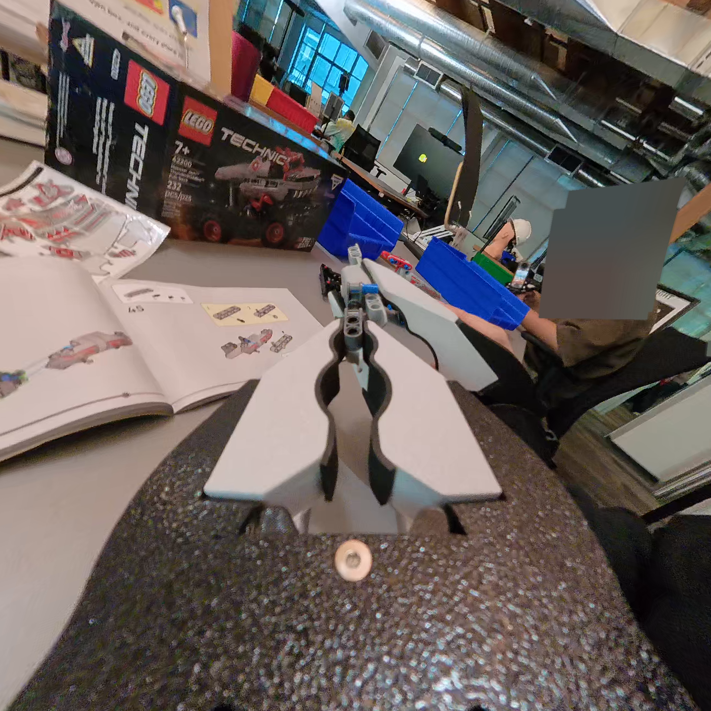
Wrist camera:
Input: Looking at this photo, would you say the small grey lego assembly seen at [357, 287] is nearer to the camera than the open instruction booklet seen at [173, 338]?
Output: Yep
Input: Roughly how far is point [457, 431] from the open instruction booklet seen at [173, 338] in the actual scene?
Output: 219 millimetres
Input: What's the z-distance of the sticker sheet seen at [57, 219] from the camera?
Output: 254 millimetres
